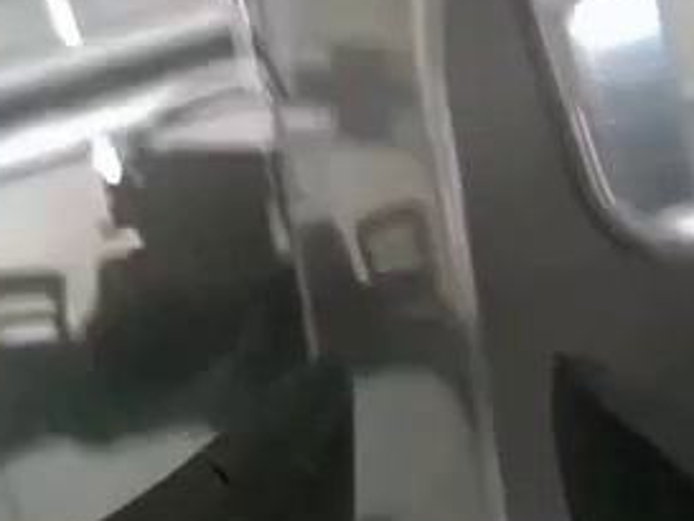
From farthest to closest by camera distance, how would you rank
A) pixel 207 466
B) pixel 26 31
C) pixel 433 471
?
pixel 433 471
pixel 26 31
pixel 207 466

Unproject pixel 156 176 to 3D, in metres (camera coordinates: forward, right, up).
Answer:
(0.164, -0.038, 0.017)

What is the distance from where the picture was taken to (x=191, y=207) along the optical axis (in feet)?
0.54

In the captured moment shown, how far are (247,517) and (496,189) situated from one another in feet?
0.41

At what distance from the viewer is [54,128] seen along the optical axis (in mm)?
160

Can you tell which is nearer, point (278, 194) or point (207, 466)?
point (207, 466)

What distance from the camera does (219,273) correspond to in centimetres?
16.7

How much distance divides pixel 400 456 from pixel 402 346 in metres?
0.02

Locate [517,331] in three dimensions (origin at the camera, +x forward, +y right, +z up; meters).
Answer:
(0.180, 0.037, -0.016)

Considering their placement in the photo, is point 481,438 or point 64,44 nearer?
point 64,44

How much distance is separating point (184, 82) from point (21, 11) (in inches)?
1.28

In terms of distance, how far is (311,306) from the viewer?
0.561 feet

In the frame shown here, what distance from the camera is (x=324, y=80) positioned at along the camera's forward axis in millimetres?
168

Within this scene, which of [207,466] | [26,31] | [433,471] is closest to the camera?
[207,466]

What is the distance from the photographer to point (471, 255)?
17.6 centimetres

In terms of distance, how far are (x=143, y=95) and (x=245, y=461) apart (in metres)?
0.11

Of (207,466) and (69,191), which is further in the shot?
(69,191)

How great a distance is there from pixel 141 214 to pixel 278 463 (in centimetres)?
10.0

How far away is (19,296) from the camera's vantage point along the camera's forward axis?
0.530ft

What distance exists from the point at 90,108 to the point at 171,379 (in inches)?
2.20

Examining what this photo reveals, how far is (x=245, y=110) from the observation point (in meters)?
0.17

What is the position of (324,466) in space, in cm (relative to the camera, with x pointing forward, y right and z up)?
(8.9, -0.2, -2.2)

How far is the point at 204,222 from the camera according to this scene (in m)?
0.17
